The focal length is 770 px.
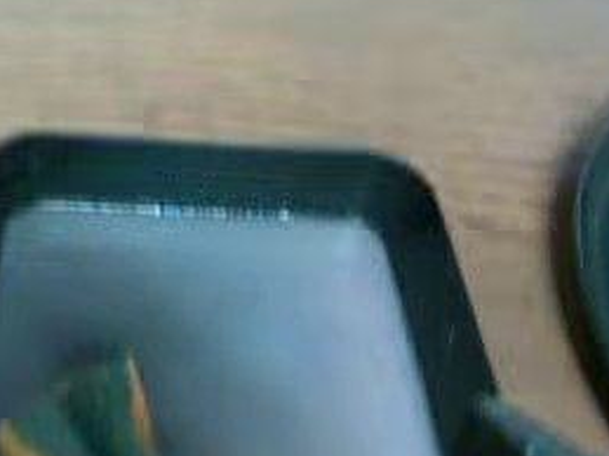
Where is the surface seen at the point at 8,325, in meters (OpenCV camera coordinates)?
(-0.115, 0.039, 0.285)

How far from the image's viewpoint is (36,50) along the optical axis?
0.38m

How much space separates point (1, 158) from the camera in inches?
11.45

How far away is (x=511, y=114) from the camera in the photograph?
442 mm

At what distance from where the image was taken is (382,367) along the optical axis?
31.9cm

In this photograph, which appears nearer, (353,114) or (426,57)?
(353,114)

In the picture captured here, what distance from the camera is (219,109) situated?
1.276 feet

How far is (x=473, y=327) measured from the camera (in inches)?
11.57

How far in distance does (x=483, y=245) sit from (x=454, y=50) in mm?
142

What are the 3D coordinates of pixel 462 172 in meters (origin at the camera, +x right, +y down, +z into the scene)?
(0.076, -0.028, 0.404)

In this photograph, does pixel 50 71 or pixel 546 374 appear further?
pixel 50 71

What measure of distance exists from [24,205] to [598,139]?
30.6 centimetres

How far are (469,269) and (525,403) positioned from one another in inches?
2.48

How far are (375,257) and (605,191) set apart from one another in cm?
13.0

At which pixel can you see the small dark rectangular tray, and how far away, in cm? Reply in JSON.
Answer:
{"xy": [201, 327], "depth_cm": 30.8}

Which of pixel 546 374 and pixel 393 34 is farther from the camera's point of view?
pixel 393 34

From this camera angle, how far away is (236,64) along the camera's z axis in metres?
0.41

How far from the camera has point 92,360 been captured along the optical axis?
0.29 m
